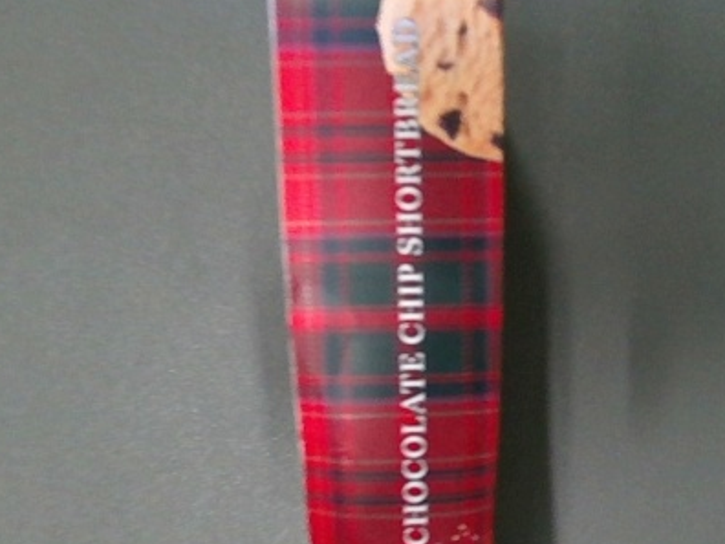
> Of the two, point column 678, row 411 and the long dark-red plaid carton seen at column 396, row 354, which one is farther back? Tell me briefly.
Looks like point column 678, row 411.
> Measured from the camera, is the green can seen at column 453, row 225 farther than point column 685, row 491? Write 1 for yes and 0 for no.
I don't see a green can.
